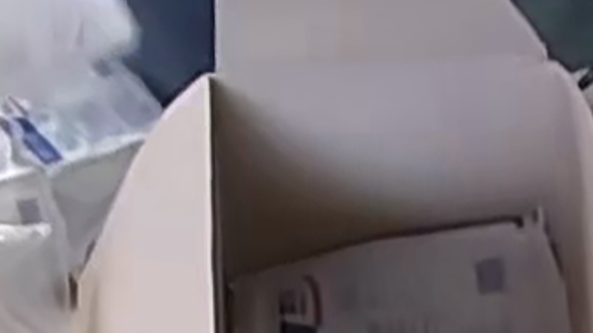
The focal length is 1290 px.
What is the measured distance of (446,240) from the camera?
0.832 metres

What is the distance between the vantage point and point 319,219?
2.737 feet

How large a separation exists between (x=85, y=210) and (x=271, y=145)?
548 millimetres

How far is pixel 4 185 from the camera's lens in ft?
3.629

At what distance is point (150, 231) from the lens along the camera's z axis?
749 mm

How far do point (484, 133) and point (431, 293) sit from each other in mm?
108

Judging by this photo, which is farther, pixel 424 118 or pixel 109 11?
pixel 109 11

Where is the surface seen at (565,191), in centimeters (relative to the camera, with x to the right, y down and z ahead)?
(15.8, 1.4, 75.4)

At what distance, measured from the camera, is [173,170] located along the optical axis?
72.2 cm

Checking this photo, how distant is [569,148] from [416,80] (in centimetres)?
9.6

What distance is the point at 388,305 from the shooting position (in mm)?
804

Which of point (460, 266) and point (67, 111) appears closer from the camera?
point (460, 266)

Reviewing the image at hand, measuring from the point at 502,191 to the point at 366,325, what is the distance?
120 mm

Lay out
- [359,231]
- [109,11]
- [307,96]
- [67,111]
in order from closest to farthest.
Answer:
[307,96] → [359,231] → [109,11] → [67,111]

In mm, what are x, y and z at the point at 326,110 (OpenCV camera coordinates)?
(18, -33, 764)

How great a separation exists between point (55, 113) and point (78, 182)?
84 mm

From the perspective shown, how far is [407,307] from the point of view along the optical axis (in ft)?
2.632

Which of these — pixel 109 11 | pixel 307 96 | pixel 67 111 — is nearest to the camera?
pixel 307 96

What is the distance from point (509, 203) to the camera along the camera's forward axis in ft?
2.669

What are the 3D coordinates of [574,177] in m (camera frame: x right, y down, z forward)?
(0.159, 0.006, 0.738)

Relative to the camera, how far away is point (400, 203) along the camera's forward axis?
82.5 cm

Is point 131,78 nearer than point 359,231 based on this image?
No

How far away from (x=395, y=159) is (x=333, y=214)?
0.061 meters
